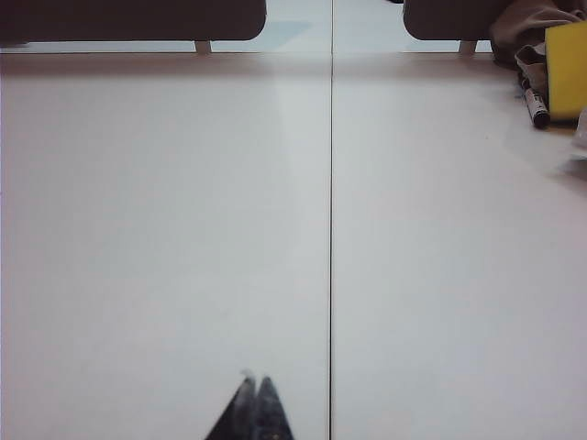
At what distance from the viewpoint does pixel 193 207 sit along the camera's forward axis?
33.7cm

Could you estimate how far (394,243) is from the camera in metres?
0.30

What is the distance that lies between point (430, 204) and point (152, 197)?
8.99 inches

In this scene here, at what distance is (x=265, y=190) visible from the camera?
0.35m

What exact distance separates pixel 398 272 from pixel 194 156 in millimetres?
230

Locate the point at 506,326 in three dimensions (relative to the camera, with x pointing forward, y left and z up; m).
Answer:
(0.241, -0.119, -0.062)

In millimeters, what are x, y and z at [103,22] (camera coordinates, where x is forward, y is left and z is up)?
(627, 293, 294)

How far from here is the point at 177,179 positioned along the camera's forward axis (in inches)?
14.63

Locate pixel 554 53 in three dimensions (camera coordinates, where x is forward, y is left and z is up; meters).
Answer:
(0.440, -0.269, 0.174)

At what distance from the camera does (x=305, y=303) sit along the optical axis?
25.6cm

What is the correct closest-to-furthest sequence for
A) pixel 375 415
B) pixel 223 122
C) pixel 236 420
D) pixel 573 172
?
pixel 236 420
pixel 375 415
pixel 573 172
pixel 223 122

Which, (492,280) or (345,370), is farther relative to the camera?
(492,280)

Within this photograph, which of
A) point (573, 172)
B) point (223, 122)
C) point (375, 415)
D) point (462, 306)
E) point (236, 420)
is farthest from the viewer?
point (223, 122)

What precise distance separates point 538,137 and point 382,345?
0.31 m

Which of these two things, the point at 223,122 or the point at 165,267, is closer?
the point at 165,267

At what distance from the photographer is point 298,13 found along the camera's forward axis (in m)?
0.86

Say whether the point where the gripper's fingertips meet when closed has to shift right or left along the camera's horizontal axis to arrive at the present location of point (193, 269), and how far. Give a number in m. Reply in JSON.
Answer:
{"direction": "left", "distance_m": 0.063}

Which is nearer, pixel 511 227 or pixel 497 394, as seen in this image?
pixel 497 394

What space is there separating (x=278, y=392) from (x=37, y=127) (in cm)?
41.4

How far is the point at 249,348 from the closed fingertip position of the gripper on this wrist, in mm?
142

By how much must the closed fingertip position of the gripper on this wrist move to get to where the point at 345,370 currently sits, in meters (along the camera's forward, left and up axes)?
(0.125, -0.033, -0.043)

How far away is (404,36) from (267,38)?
234 mm

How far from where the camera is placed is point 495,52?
593mm

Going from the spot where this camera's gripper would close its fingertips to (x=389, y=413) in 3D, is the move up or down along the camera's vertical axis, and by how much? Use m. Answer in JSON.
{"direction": "down", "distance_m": 0.057}

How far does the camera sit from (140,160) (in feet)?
1.30

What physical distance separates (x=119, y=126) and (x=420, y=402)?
40.5cm

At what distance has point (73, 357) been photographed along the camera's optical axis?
23.0 centimetres
